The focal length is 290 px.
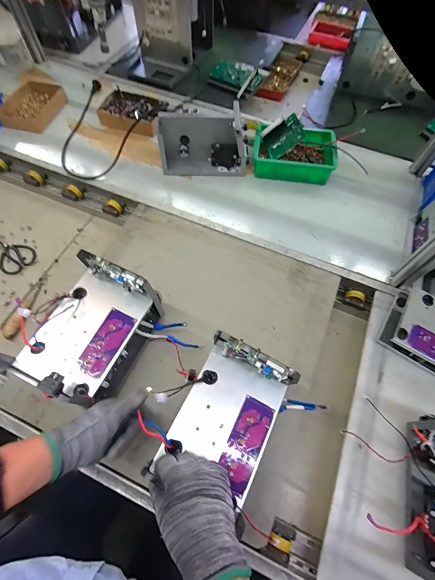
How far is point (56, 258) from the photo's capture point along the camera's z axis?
84.0 cm

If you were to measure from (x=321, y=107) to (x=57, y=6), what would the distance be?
3.443ft

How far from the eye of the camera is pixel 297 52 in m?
1.308

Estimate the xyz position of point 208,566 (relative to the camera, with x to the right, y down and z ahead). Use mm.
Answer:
(-9, 280, 293)

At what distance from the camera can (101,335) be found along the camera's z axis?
534 mm

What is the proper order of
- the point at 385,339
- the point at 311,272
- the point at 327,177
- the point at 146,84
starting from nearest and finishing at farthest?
the point at 385,339 < the point at 311,272 < the point at 327,177 < the point at 146,84

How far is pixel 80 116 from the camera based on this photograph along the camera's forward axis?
40.41 inches

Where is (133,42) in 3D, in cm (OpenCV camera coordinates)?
(-37.6, -110.6, 129.6)

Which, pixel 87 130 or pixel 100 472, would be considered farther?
pixel 87 130

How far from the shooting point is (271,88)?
124.2 cm

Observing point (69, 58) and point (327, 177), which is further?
point (69, 58)

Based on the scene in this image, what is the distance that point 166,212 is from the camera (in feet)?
2.713

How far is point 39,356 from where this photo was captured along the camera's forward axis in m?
0.508

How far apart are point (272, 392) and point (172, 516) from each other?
247mm

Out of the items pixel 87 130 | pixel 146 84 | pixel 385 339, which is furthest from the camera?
pixel 146 84

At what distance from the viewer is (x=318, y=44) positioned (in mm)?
1283

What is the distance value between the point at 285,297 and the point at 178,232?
0.339m

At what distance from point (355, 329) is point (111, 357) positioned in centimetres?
59.0

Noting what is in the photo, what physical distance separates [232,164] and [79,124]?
1.885 ft

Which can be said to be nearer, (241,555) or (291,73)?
(241,555)

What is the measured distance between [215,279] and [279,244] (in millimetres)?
207

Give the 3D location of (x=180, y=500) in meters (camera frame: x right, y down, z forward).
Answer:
(-0.042, 0.238, 0.327)

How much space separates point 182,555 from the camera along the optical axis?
0.993 ft
